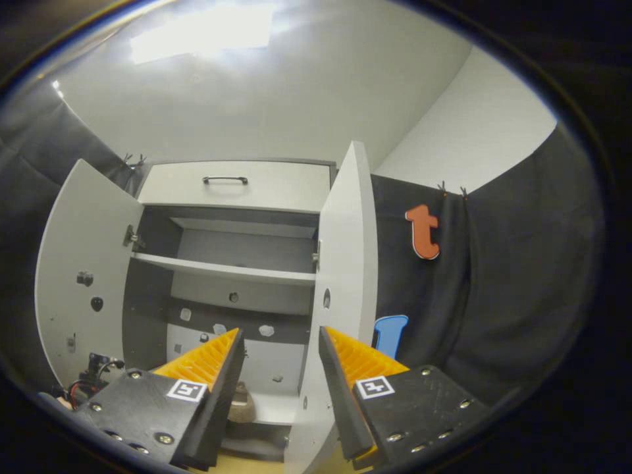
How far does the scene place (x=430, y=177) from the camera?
1602 millimetres

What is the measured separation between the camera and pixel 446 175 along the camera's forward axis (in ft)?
4.585

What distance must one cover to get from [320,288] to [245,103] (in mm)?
2162

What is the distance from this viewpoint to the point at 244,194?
463mm

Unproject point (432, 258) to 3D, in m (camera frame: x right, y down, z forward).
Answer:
(0.501, 0.097, 0.798)

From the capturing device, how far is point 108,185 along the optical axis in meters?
0.275

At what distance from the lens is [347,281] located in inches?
8.37

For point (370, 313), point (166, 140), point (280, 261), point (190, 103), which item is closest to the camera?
point (370, 313)

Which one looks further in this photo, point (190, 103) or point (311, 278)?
point (190, 103)

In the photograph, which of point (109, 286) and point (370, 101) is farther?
point (370, 101)

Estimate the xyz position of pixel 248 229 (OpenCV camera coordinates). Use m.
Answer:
(-0.210, -0.028, 0.635)

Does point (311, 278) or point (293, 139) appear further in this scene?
point (293, 139)

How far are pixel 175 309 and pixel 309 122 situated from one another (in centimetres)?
227.3

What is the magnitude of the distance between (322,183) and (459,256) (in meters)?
0.752

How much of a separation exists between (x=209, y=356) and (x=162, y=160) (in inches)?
26.14

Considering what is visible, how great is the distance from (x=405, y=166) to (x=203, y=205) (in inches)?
87.40

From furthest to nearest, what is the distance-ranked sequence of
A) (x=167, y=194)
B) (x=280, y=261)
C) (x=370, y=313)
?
(x=280, y=261), (x=167, y=194), (x=370, y=313)

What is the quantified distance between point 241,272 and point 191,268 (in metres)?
0.154

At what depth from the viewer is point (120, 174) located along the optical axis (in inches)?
27.52

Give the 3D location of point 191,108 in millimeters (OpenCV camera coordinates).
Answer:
(-1198, -1544, 1526)

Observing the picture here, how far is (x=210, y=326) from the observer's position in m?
0.591

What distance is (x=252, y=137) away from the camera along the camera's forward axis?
2144 mm

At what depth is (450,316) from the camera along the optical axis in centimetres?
71.3
